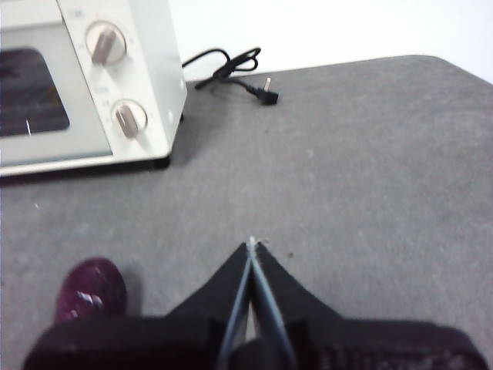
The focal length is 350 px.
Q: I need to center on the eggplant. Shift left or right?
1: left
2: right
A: 1
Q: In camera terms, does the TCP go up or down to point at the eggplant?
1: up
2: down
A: 2
